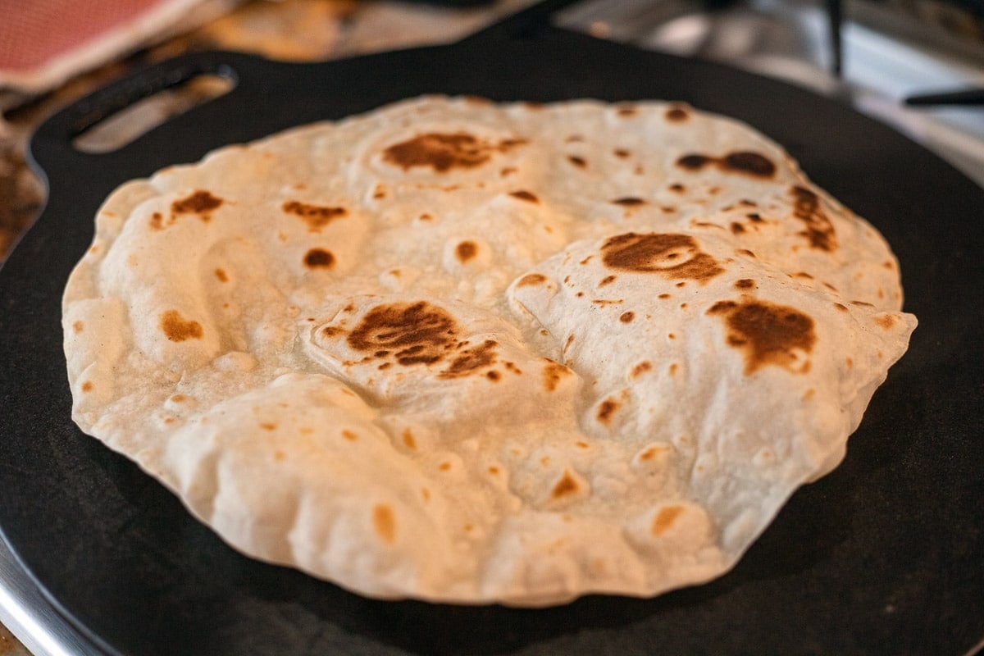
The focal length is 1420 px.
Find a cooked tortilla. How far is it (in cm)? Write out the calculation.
Position in the image: (483, 344)
Edge pixels: (70, 350), (908, 332)
Span in the image = sqrt((908 - 70)**2 + (350 - 332)**2) = 838 px
Real span ~ 23.2 cm
Distance from the camera = focal length * real span / span in the image = 1420 * 23.2 / 838 = 39.3 cm
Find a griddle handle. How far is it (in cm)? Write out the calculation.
Position in the image: (121, 99)
Edge pixels: (30, 151), (237, 54)
Span in the image = sqrt((237 - 30)**2 + (151 - 54)**2) = 229 px
Real span ~ 8.2 cm
Distance from the camera = focal length * real span / span in the image = 1420 * 8.2 / 229 = 50.8 cm
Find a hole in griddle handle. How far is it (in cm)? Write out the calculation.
Position in the image: (151, 112)
Edge pixels: (75, 148), (231, 77)
Span in the image = sqrt((231 - 75)**2 + (148 - 77)**2) = 171 px
Real span ~ 6.9 cm
Distance from the camera = focal length * real span / span in the image = 1420 * 6.9 / 171 = 57.3 cm
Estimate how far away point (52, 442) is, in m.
0.393
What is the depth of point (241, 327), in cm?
41.1
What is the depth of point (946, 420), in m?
0.397
